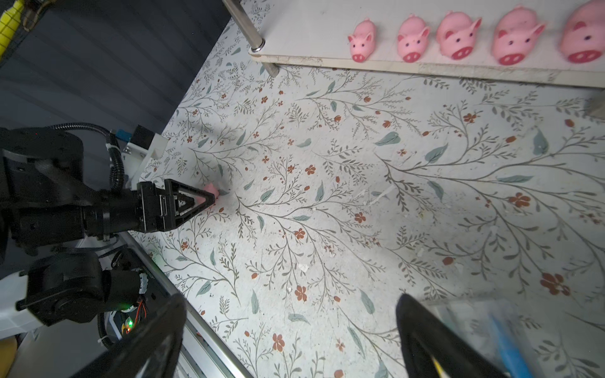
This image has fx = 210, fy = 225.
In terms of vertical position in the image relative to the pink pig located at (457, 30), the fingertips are further down.
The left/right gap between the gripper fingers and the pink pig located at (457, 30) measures 17.6 cm to the right.
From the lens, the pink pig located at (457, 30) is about 22.0 cm away.
